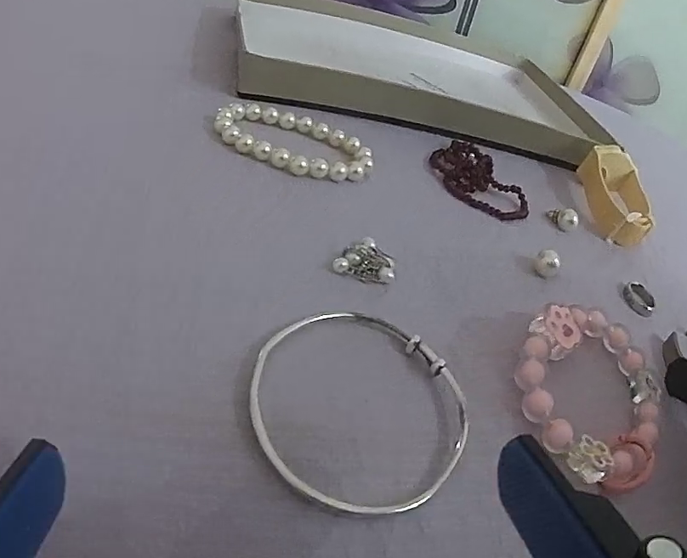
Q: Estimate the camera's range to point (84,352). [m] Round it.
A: Close to 0.14 meters.
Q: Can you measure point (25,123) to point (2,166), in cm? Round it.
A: approx 4 centimeters
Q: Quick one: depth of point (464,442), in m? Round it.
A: I'd say 0.16 meters.
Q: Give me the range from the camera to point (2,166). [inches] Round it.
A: That's 7 inches.
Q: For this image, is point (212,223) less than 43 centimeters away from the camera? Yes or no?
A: Yes
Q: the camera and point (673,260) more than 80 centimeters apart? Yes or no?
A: No
